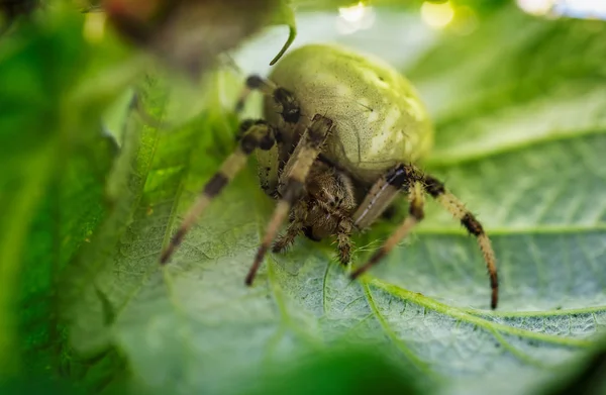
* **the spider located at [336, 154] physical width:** 0.020 m
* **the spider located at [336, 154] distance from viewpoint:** 0.077 m
